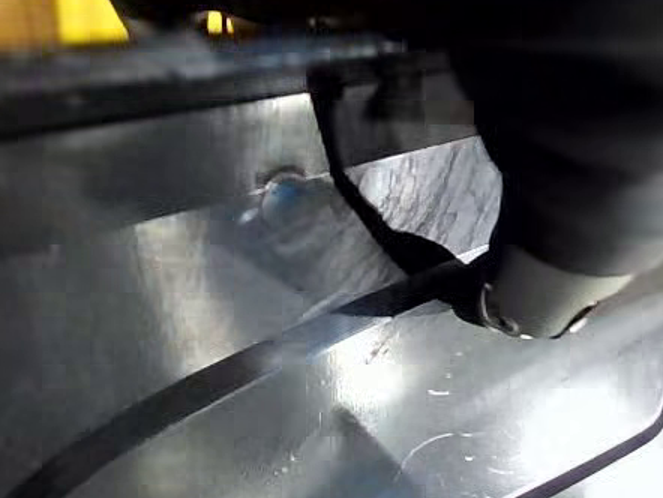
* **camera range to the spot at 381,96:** 0.096 meters
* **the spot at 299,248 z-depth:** 0.110 meters
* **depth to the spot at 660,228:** 0.071 meters
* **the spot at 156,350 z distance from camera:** 0.109 meters
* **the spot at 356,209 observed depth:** 0.107 meters
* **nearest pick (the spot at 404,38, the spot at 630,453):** the spot at 404,38
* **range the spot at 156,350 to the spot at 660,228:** 0.105 meters
